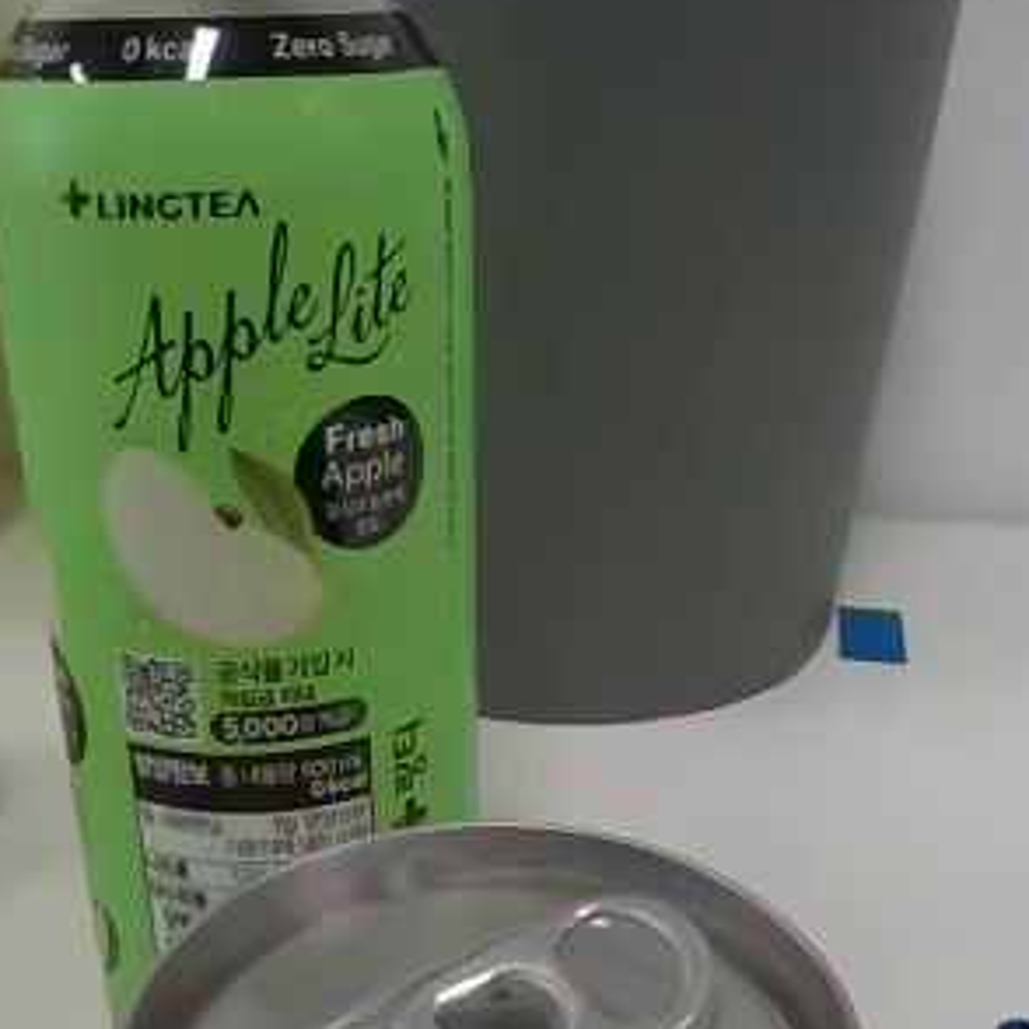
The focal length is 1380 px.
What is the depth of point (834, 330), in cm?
32.3
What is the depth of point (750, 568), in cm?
34.5
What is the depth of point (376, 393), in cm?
16.9
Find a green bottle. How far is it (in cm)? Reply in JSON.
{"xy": [229, 236], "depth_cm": 15.4}
